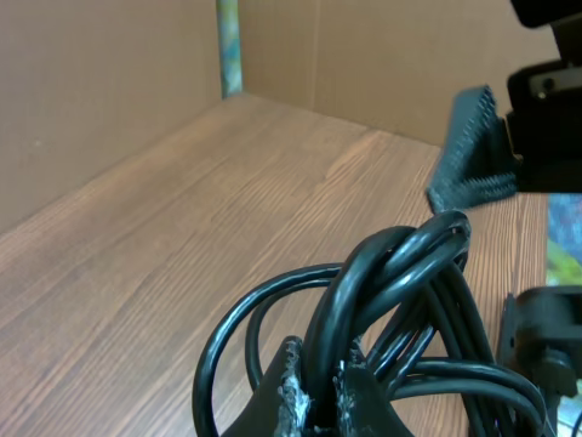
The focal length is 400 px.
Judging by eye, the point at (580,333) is thirty-two centimetres from the camera.
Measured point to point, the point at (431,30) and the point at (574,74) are sixty-eight centimetres apart.
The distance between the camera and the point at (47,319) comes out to fifty-four centimetres.
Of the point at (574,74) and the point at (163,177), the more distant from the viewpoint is the point at (163,177).
